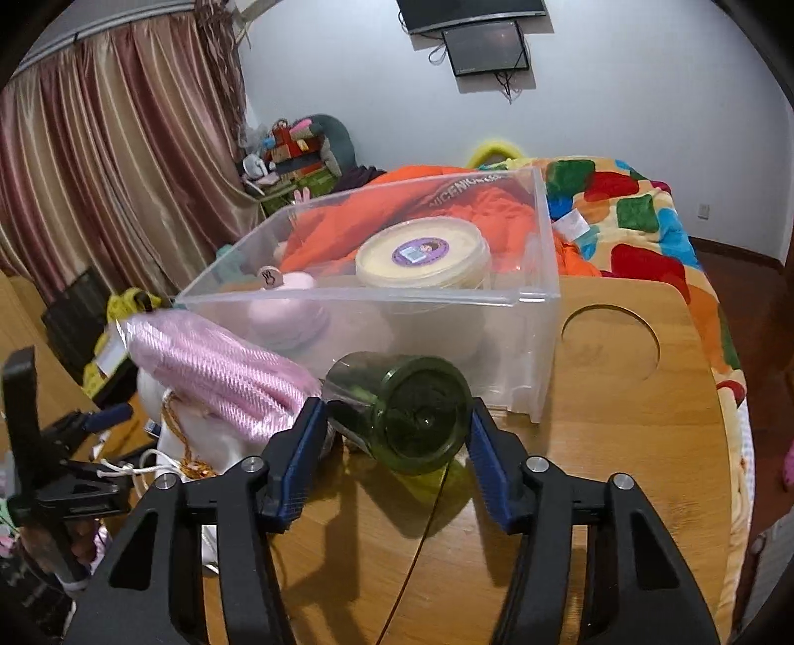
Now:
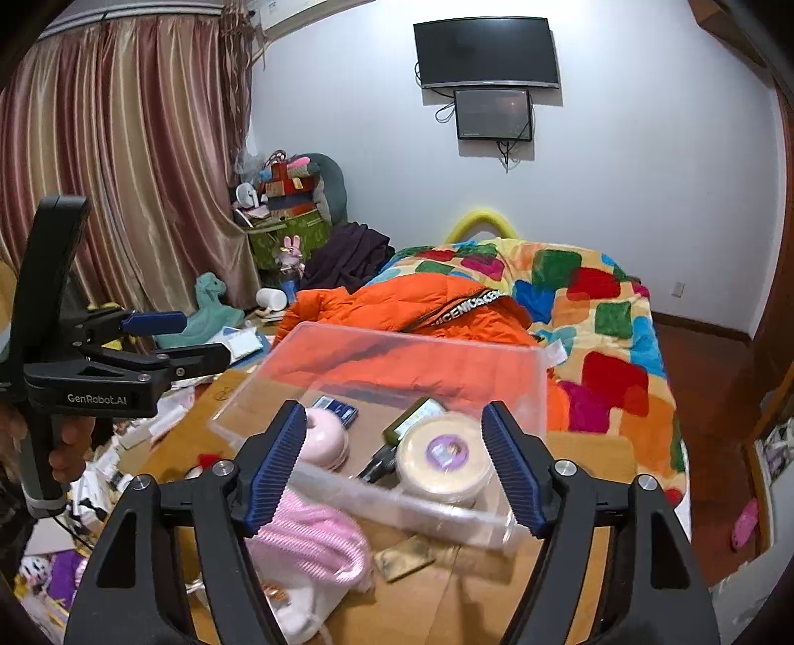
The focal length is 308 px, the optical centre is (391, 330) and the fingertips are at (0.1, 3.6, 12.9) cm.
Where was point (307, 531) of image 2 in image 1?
[241, 368]
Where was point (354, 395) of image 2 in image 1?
[342, 271]
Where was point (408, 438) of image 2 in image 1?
[369, 247]
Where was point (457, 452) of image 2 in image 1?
[433, 248]
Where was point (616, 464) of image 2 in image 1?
[662, 306]
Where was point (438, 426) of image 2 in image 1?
[408, 234]
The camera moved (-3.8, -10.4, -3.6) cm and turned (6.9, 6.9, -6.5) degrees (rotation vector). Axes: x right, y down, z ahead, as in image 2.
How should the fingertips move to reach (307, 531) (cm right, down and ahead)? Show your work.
Match in image 1: (241, 368)
Lens distortion: too large to triangulate
Depth by eye ≈ 15.9 cm
Right of the camera ≈ -5.3 cm
Down from the camera ≈ 12.8 cm
From the fingertips = (right, down, depth) − fingertips = (-5.3, 12.8, 15.9) − (0.1, 3.6, 12.9) = (-5.4, 9.2, 3.0) cm
Between the fingers? no
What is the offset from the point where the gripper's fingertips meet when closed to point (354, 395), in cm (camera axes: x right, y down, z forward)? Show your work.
Match in image 1: (342, 271)
Lens distortion: small
Corrected for the turn = (342, 271) rotated by (-6.9, -6.9, 6.5) degrees = (309, 300)
Disparity in y = 300 − 395 = -95 px
Pixels from centre = 300 − 330 = -30 px
Depth = (focal length × move down − pixels from centre × move ahead) ÷ disparity = (308 × (-10.4) − (-30) × (-3.6)) ÷ (-95) = (-3203.2 − 108) ÷ (-95) = -3311.2 ÷ (-95) = 34.9 cm
Right of the camera ≈ -4.3 cm
Down from the camera ≈ 7.6 cm
From the fingertips = (right, down, depth) − fingertips = (-4.3, 7.6, 34.9) − (0.1, 3.6, 12.9) = (-4.4, 4.0, 22.0) cm
Between the fingers? no
